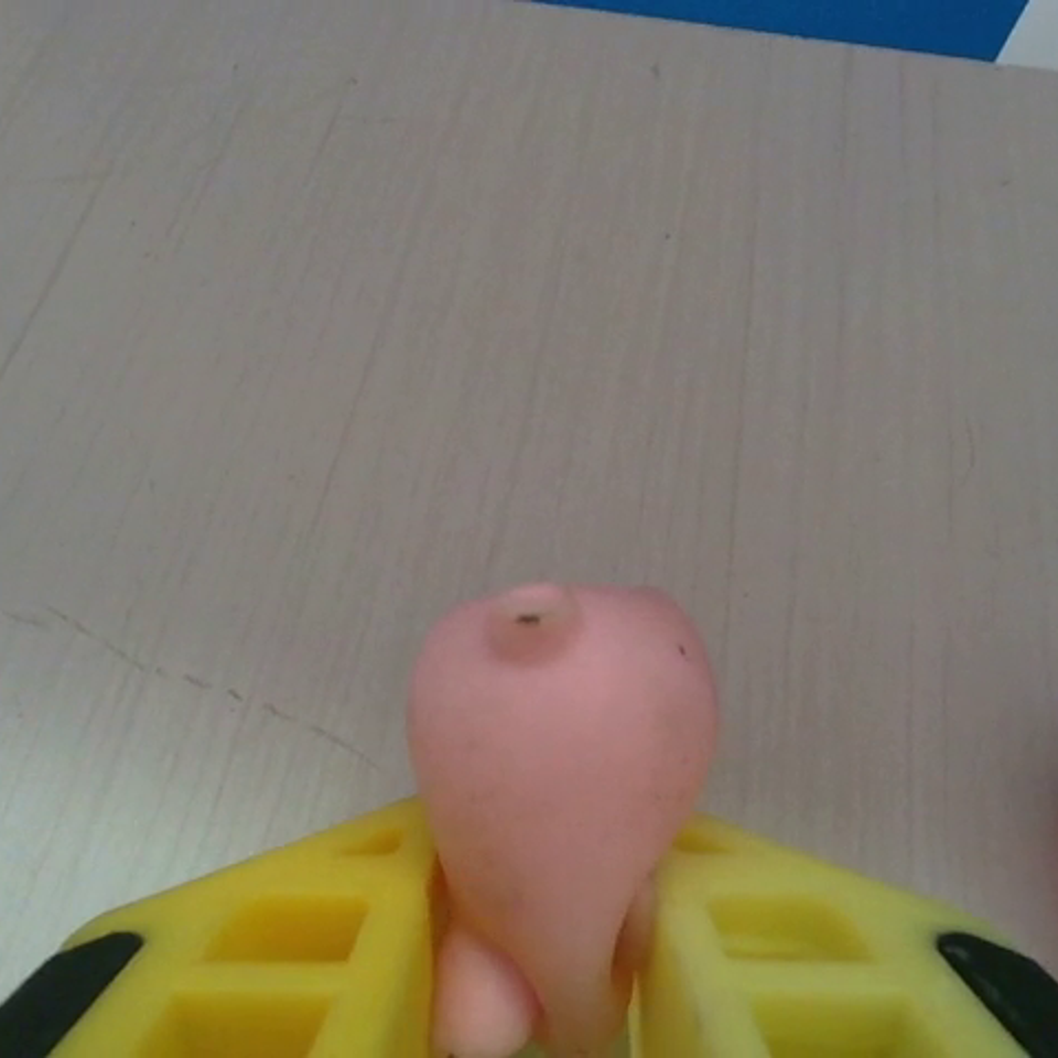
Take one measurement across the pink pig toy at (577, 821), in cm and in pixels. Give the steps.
True span ~ 2.3 cm
Opposite edges: (430, 821), (684, 821)
Span in pixels = 684 - 430 = 254 px
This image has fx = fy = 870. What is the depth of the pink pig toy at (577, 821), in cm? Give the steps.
Distance = focal length * true span / span in pixels = 870 * 2.3 / 254 = 7.9 cm
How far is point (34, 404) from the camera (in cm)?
12.7
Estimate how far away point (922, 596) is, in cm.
11.7
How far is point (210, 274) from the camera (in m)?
0.138
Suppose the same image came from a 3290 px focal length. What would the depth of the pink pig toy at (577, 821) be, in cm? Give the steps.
Distance = focal length * true span / span in pixels = 3290 * 2.3 / 254 = 29.8 cm
